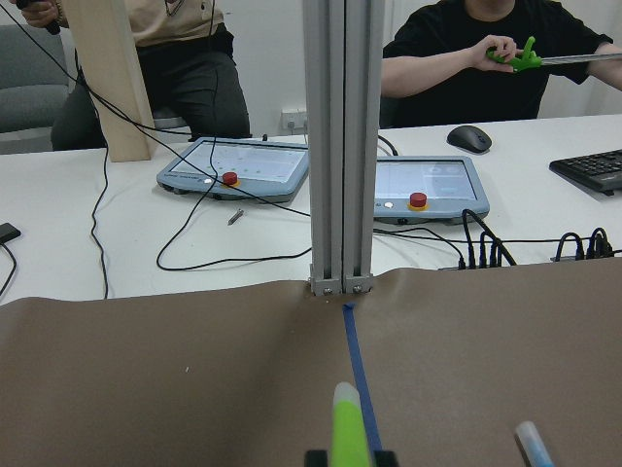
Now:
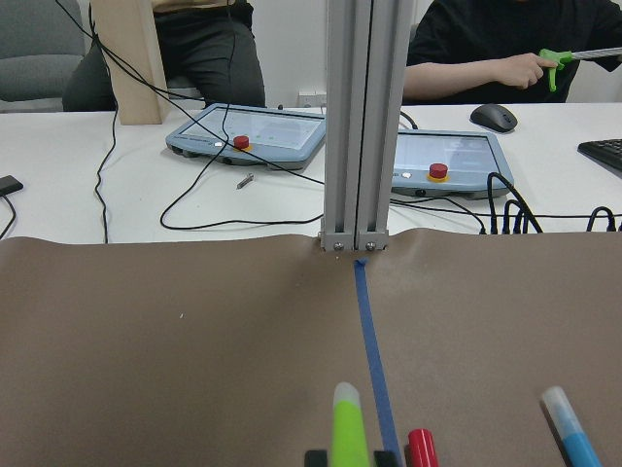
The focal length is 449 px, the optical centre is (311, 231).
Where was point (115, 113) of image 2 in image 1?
[105, 151]
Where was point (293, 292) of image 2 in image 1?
[289, 339]
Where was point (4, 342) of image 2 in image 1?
[24, 406]
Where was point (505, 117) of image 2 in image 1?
[480, 138]
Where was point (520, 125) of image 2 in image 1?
[494, 144]
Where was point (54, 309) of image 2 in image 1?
[68, 370]
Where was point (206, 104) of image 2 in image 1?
[193, 137]
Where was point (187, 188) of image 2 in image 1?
[180, 226]
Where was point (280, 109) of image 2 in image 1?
[265, 140]
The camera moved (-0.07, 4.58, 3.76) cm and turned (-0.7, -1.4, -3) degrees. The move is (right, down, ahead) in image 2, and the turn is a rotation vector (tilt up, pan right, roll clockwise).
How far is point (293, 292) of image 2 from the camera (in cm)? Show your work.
Same point in image 1: (289, 339)
Lens distortion: small
Without the rotation = (289, 339) rotated by (0.7, 1.4, 3) degrees = (295, 332)
Parallax in y = 332 - 292 = 40 px
Pixels from centre = 332 - 231 = 101 px
Depth = (focal length × move down - pixels from centre × move ahead) / parallax = (449 × 4.58 - 101 × 3.76) / 40 = (2056.42 - 379.76) / 40 = 1676.66 / 40 = 41.9 cm
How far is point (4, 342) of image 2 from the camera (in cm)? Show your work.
Same point in image 1: (24, 406)
Lens distortion: small
Without the rotation = (24, 406) rotated by (0.7, 1.4, 3) degrees = (32, 382)
Parallax in y = 382 - 342 = 40 px
Pixels from centre = 382 - 231 = 151 px
Depth = (focal length × move down - pixels from centre × move ahead) / parallax = (449 × 4.58 - 151 × 3.76) / 40 = (2056.42 - 567.76) / 40 = 1488.66 / 40 = 37.2 cm
